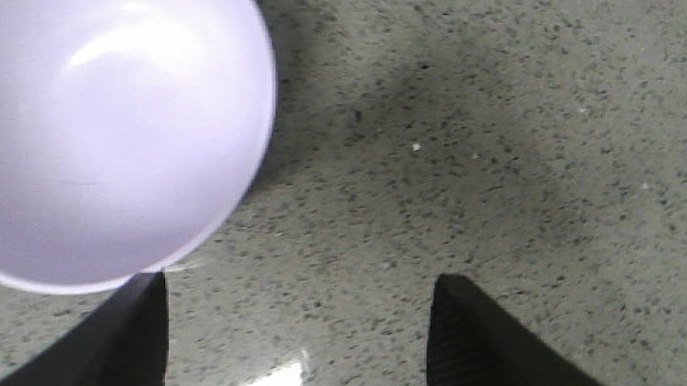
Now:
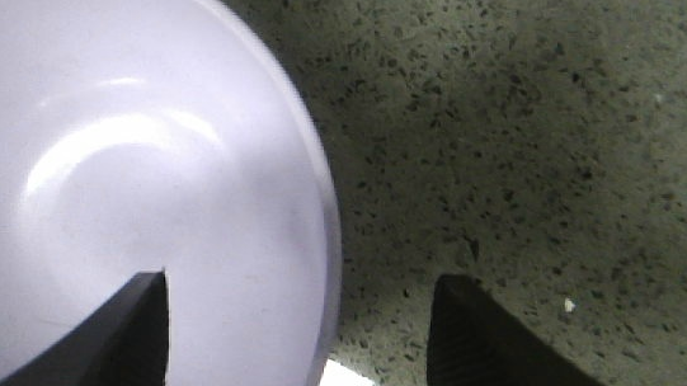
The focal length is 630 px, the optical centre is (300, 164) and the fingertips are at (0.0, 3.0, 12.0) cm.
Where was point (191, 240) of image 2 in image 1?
[171, 110]
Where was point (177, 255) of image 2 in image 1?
[160, 119]
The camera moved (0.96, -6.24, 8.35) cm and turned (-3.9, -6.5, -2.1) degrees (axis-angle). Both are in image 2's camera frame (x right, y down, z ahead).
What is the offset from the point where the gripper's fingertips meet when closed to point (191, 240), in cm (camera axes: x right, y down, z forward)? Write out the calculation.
Match in image 1: (171, 110)
Lens distortion: small
With the camera's turn undone = (171, 110) rotated by (3.9, 6.5, 2.1) degrees = (246, 64)
Parallax in y = 64 - 240 = -176 px
Pixels from centre = 64 - 164 = -100 px
Depth = (focal length * move down - pixels from centre * move ahead) / parallax = (630 * (-6.24) - (-100) * 8.35) / (-176) = (-3931.2 - (-835)) / (-176) = -3096.2 / (-176) = 17.6 cm
Right of the camera = (x - centre x) * depth / focal length = (191 - 300) * 17.6 / 630 = -3.0 cm
Down from the camera = (y - centre y) * depth / focal length = (240 - 164) * 17.6 / 630 = 2.1 cm
From the fingertips = (right, down, depth) - fingertips = (-3.0, 2.1, 17.6) - (0.0, 3.0, 12.0) = (-3.0, -0.9, 5.6) cm
Between the fingers? no
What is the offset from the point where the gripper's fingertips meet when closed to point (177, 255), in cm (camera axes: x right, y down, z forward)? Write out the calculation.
Match in image 1: (160, 119)
Lens distortion: small
With the camera's turn undone = (160, 119) rotated by (3.9, 6.5, 2.1) degrees = (235, 73)
Parallax in y = 73 - 255 = -182 px
Pixels from centre = 73 - 164 = -91 px
Depth = (focal length * move down - pixels from centre * move ahead) / parallax = (630 * (-6.24) - (-91) * 8.35) / (-182) = (-3931.2 - (-759.85)) / (-182) = -3171.35 / (-182) = 17.4 cm
Right of the camera = (x - centre x) * depth / focal length = (177 - 300) * 17.4 / 630 = -3.4 cm
Down from the camera = (y - centre y) * depth / focal length = (255 - 164) * 17.4 / 630 = 2.5 cm
From the fingertips = (right, down, depth) - fingertips = (-3.4, 2.5, 17.4) - (0.0, 3.0, 12.0) = (-3.4, -0.5, 5.4) cm
Between the fingers? no
